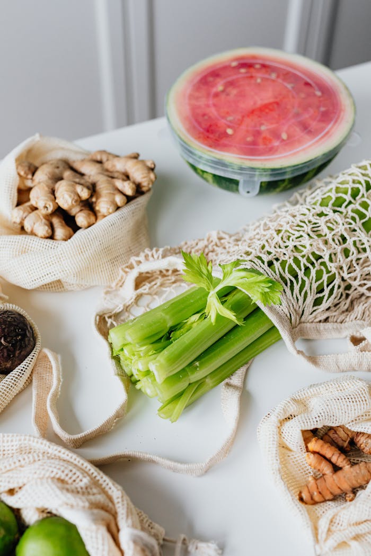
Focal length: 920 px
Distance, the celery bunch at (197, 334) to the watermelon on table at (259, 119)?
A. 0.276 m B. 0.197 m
A
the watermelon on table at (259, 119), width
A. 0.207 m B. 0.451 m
A
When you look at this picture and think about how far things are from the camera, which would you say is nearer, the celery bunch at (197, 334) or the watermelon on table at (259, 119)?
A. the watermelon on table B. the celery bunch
B
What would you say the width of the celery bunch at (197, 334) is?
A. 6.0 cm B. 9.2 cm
B
